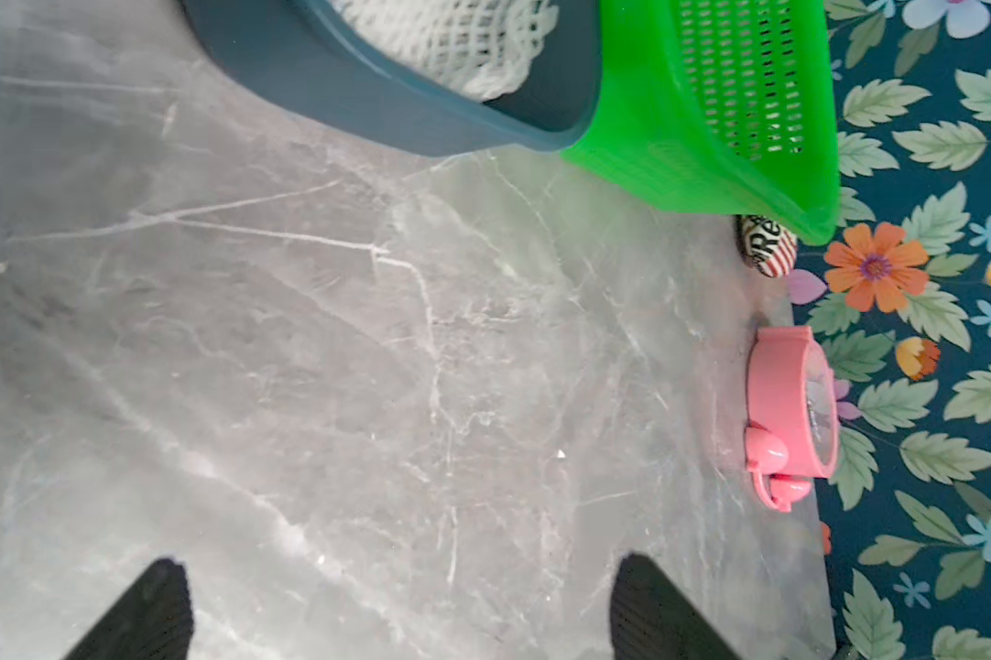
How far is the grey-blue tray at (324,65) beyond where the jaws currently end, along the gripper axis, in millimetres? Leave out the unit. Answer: 107
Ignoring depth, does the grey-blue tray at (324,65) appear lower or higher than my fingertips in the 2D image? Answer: higher
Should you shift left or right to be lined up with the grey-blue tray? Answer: left
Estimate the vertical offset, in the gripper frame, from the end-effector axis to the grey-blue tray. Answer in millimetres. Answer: up 52
